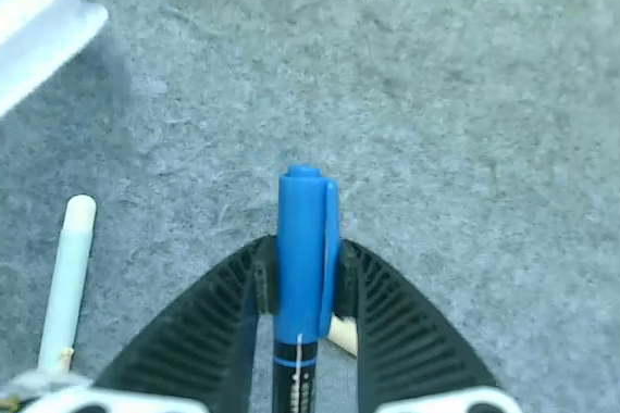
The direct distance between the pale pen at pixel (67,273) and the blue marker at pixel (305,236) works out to 14.0cm.
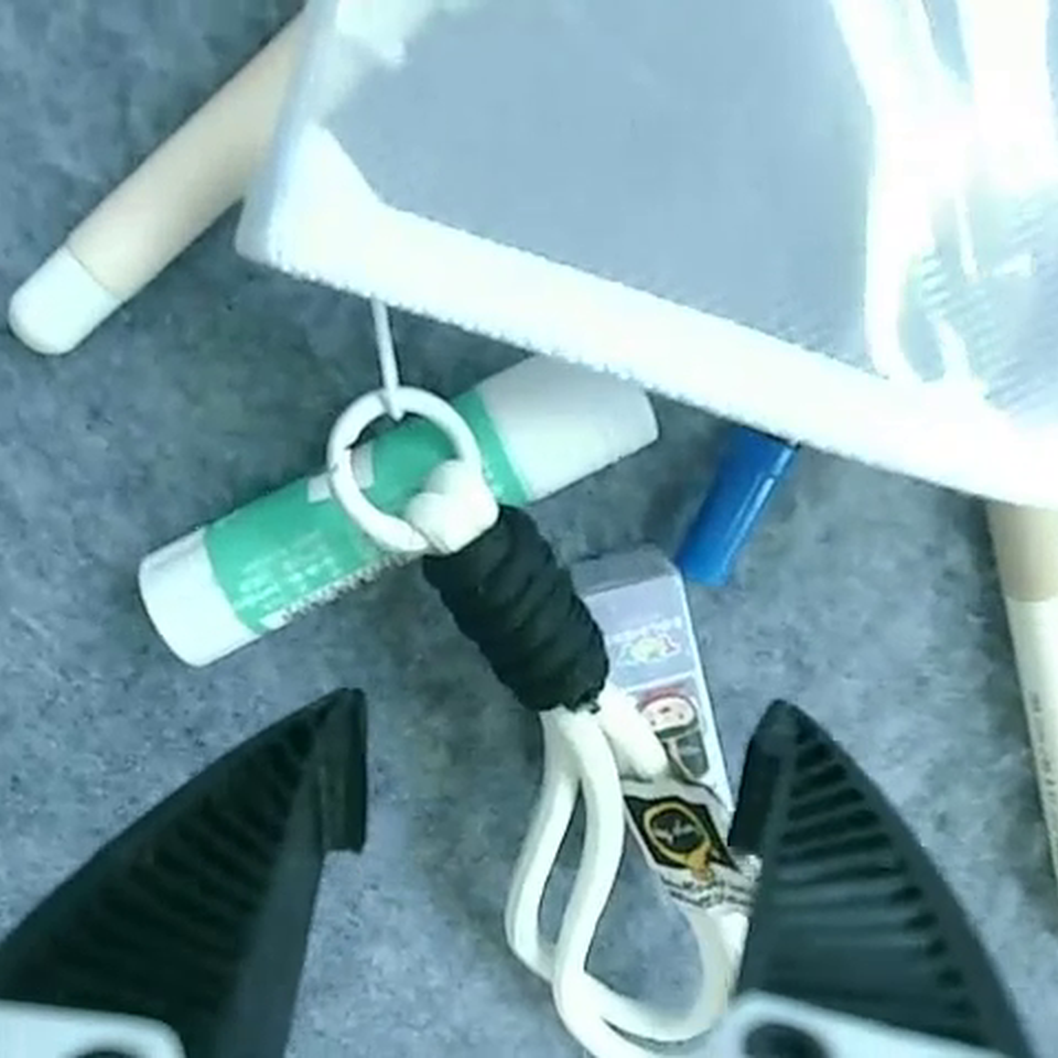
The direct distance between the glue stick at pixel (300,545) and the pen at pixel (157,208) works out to 5.3cm.
